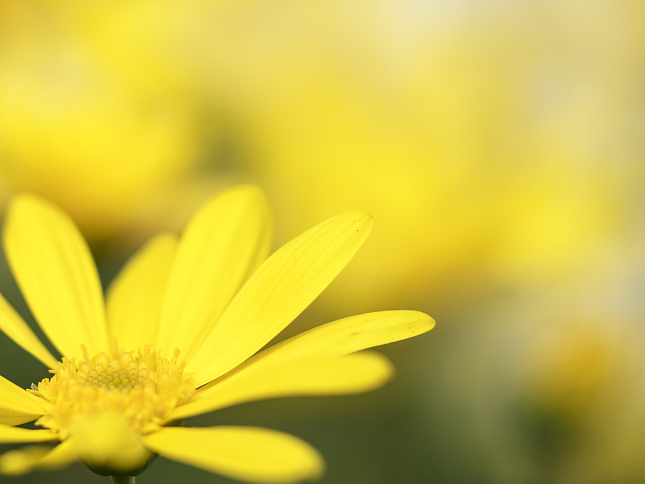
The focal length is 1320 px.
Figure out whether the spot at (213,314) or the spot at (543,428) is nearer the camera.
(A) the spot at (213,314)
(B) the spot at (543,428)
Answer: A
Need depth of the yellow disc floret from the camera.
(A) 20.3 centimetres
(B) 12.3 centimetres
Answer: B
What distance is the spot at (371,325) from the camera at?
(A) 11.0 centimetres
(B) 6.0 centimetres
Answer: A
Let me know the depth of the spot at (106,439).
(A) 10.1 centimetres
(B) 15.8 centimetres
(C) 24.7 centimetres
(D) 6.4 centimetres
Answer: A
